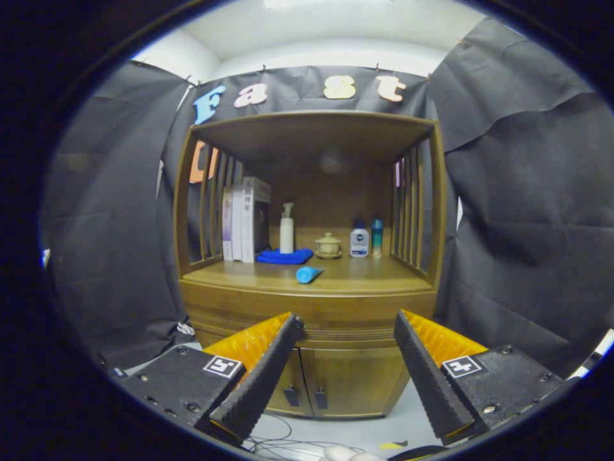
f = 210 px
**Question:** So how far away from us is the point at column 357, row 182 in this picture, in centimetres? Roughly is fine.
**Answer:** 69cm.

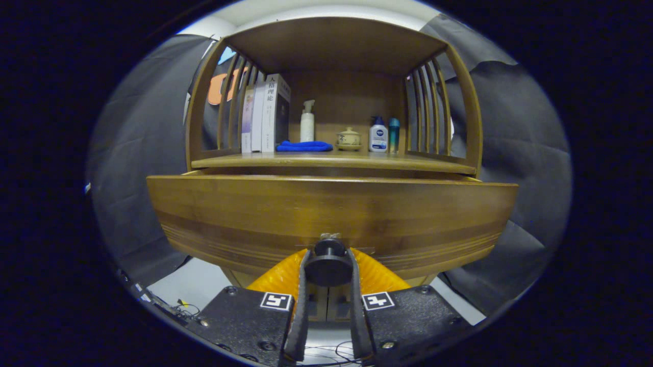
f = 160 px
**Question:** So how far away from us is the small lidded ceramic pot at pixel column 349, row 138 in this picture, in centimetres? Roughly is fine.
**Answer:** 48cm.

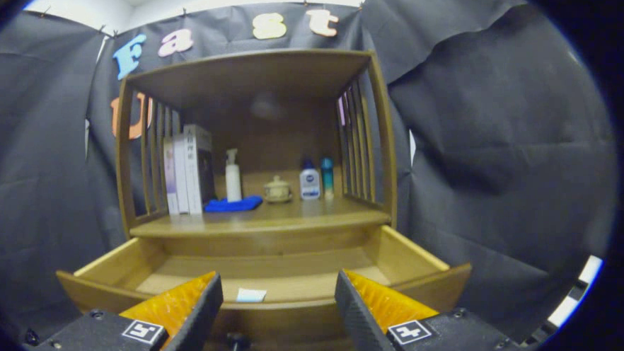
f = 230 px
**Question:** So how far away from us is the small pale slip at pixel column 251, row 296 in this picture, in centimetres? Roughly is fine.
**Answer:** 33cm.

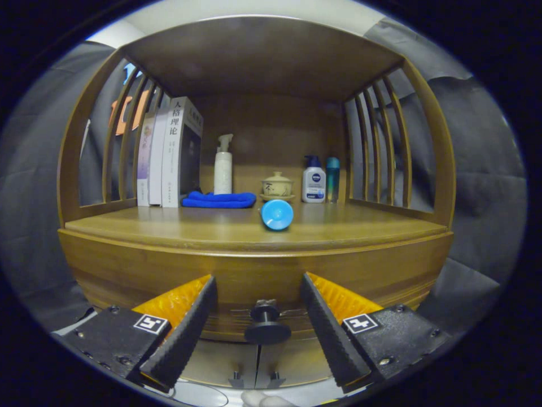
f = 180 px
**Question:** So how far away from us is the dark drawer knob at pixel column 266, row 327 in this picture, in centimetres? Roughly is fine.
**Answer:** 10cm.

